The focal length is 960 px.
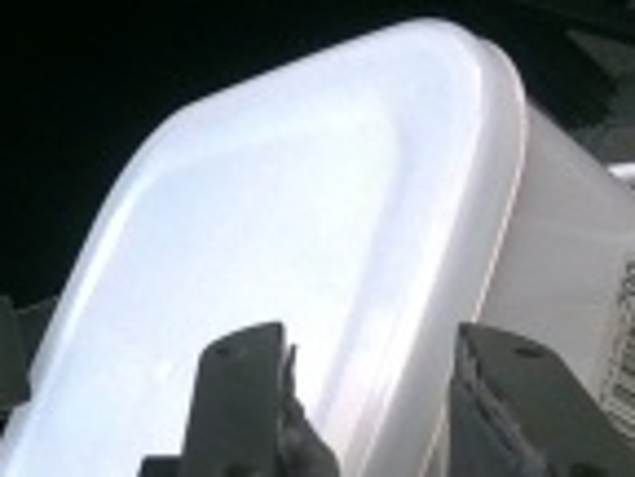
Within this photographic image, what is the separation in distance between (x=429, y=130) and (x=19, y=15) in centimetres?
111.4

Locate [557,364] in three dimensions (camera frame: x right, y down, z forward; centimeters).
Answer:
(2.2, 1.1, 8.6)

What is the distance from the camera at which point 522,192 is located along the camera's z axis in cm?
12.4

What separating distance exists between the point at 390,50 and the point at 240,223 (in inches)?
1.50

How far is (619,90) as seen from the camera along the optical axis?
1.712 metres

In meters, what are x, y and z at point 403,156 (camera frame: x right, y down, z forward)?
(0.012, -0.011, 0.132)

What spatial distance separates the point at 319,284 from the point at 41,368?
9.6cm

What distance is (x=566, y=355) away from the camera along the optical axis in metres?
0.127

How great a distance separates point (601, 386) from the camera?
130 millimetres

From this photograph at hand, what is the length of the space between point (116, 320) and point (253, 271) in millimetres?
47

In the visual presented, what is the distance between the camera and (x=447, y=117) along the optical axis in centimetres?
12.8

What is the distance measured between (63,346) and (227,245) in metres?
0.059

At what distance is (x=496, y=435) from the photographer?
8.1 centimetres

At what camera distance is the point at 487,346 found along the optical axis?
0.089m

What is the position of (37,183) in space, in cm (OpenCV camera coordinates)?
(-33.9, -6.5, 116.6)

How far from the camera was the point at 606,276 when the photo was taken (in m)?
0.132

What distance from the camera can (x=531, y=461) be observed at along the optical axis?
2.86 inches

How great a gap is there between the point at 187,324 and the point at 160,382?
0.011 metres
